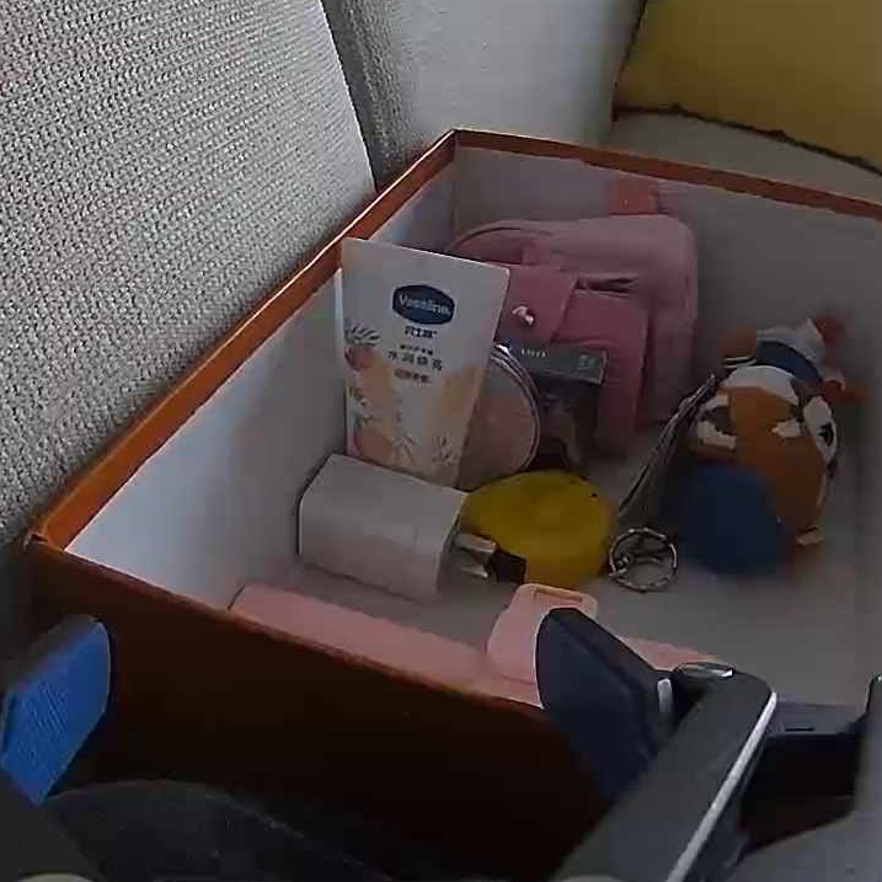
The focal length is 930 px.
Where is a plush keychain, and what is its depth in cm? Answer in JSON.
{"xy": [755, 464], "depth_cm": 30.8}
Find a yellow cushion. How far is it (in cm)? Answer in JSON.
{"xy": [842, 21], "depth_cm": 71.3}
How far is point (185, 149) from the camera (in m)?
0.300
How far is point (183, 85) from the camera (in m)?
0.301
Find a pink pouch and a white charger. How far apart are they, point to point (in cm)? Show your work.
Pink pouch: pixel (608, 305), depth ≈ 35.5 cm
White charger: pixel (380, 525), depth ≈ 30.9 cm
Difference across the image ≈ 12.2 cm
Depth difference = 35.5 − 30.9 = 4.6 cm
Straight-line distance = √(difference across the image² + depth difference²) = √(12.2² + 4.6²) = 13.0 cm
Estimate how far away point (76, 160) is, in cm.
26.0
